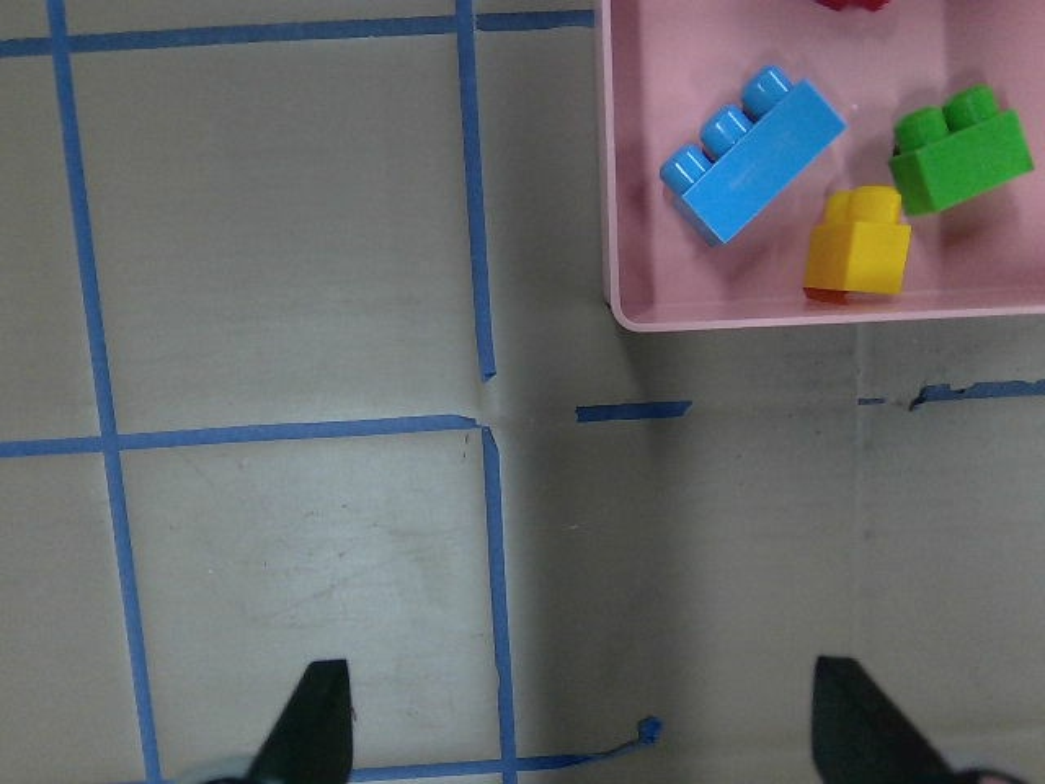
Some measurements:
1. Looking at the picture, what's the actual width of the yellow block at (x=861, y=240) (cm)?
5.7cm
